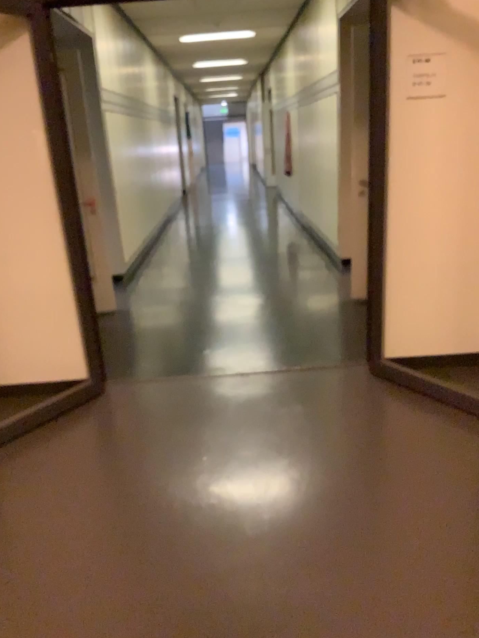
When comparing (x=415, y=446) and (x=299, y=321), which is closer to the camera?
(x=415, y=446)

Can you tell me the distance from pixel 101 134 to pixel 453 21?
3125 mm

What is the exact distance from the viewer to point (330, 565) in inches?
77.2

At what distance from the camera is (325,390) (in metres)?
3.26

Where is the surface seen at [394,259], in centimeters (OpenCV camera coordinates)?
(90, -34, 321)

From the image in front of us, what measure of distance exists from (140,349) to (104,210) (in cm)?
158

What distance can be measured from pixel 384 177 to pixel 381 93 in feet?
1.45

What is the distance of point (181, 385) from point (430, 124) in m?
2.08

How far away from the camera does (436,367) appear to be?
332 centimetres

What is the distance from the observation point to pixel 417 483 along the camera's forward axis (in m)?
2.36

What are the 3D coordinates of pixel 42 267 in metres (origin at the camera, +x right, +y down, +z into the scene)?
(-1.13, -0.30, 3.18)

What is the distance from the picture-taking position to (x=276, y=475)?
8.15 ft

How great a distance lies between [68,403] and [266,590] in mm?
1764

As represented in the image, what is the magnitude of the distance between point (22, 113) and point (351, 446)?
2408mm

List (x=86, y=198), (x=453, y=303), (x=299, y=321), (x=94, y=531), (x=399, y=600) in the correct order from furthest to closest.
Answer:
(x=86, y=198) > (x=299, y=321) > (x=453, y=303) > (x=94, y=531) > (x=399, y=600)

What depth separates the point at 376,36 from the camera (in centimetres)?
279

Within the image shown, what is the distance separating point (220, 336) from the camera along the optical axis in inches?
164

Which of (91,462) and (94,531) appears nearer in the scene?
(94,531)

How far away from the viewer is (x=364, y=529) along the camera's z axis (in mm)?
2119

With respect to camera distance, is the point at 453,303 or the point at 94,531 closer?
the point at 94,531

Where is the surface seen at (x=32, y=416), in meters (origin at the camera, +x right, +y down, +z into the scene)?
(-1.12, 0.53, 3.02)

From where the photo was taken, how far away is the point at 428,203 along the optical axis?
3115 mm

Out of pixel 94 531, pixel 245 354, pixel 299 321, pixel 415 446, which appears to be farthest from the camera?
pixel 299 321
